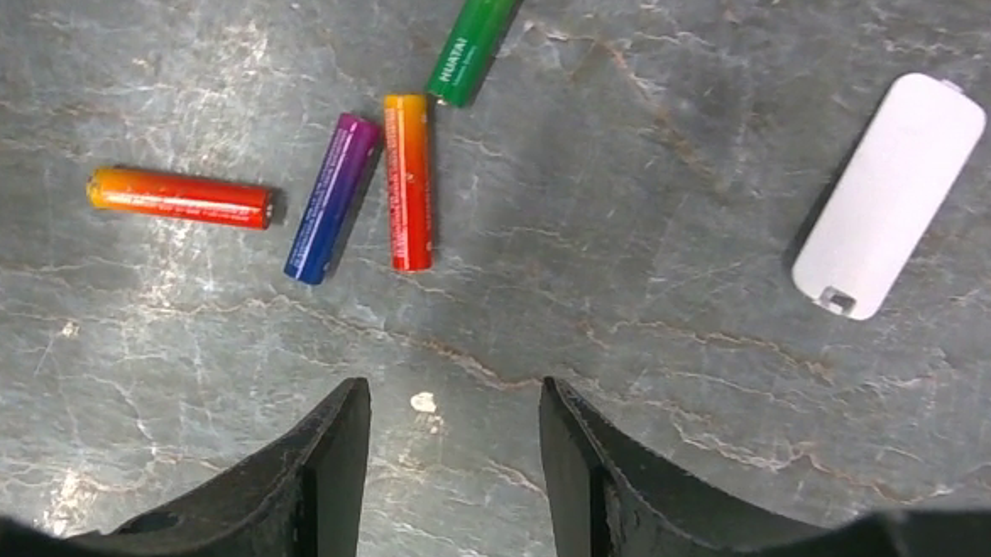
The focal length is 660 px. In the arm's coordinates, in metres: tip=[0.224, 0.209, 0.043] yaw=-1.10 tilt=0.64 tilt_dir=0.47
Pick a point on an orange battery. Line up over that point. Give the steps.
Orange battery: pixel (406, 109)
Going straight down, the gripper lands at: (451, 350)
Offset right in the picture ≈ -0.010 m
Offset up in the picture ≈ 0.062 m
Picture right, in the arm's axes = (cos(yaw), sin(yaw)) = (cos(-1.10), sin(-1.10)) = (0.454, -0.891)
Picture up, in the arm's axes = (-sin(yaw), cos(yaw)) = (0.891, 0.454)
Move = offset right × picture right + offset up × picture up = -0.010 × (0.454, -0.891) + 0.062 × (0.891, 0.454) = (0.051, 0.037) m
Goal = tip + move = (0.224, 0.209) + (0.051, 0.037) = (0.275, 0.246) m
Distance to move = √(0.051² + 0.037²) = 0.063 m
Lined up before the move (within 0.02 m)? 0.063 ≥ 0.02, so no
